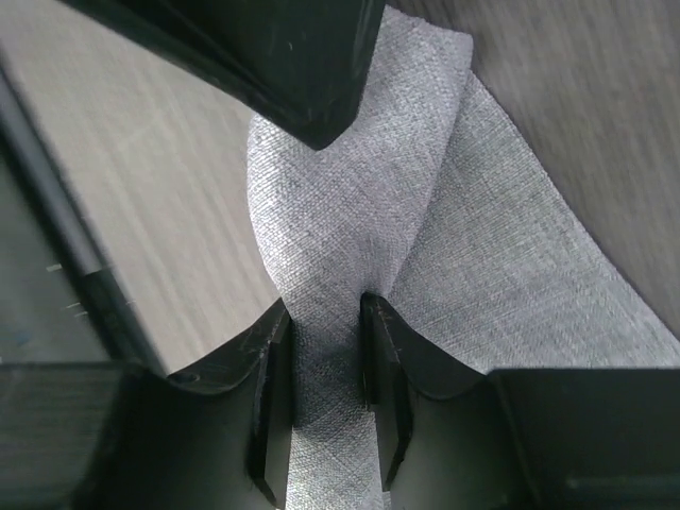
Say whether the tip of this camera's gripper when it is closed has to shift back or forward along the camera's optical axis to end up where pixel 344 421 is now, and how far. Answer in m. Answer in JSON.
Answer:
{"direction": "back", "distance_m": 0.030}

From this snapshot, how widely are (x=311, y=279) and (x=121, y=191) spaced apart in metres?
0.119

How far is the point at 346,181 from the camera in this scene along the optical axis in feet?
0.374

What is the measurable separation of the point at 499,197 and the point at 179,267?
137mm

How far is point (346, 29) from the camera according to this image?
2.89 inches

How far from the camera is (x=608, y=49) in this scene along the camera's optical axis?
0.104 meters

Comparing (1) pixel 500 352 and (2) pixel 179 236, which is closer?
(1) pixel 500 352

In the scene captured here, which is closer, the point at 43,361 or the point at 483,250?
the point at 483,250

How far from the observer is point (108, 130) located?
0.578 ft

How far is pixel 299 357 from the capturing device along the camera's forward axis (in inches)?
4.58

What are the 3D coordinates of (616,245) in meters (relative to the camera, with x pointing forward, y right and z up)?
(0.117, 0.078, 0.002)

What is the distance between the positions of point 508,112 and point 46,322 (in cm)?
26.0

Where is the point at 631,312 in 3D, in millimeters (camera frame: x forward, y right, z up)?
(121, 85, -17)

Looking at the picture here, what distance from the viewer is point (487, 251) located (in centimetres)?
13.1

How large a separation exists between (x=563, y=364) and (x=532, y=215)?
0.051 m

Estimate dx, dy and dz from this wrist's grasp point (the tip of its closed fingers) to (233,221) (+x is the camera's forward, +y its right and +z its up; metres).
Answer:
(0.017, -0.040, 0.031)

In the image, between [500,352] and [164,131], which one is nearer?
[500,352]

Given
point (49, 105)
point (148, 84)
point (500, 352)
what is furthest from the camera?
point (49, 105)

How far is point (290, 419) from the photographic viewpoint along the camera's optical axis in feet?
0.357

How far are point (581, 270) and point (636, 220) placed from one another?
0.020 metres

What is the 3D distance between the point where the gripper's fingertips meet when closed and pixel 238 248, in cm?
4.8

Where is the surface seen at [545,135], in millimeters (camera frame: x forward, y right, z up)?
(115, 57, 33)

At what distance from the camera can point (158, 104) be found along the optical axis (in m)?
0.162

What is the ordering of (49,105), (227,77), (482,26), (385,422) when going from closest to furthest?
(227,77), (385,422), (482,26), (49,105)

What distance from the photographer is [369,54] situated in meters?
0.081

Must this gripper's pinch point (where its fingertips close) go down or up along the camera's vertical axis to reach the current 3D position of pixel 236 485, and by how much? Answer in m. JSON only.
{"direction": "down", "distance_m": 0.018}

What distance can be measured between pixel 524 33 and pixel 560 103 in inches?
0.83
